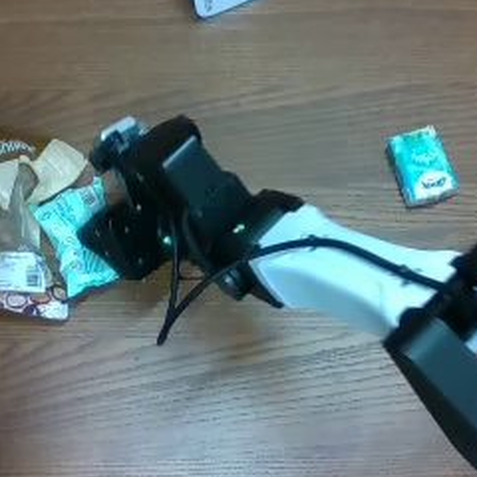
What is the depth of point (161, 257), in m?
0.831
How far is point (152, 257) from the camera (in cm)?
82.4
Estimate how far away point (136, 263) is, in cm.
81.2
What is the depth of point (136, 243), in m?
0.812
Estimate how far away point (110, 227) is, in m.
0.794
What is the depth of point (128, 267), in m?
0.809
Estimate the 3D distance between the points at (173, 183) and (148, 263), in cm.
13.4
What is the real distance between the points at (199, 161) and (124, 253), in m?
0.146
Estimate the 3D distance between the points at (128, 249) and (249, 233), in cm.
16.7
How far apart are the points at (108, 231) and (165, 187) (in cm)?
10.3
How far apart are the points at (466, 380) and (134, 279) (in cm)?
39.1
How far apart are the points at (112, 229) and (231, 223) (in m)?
0.126
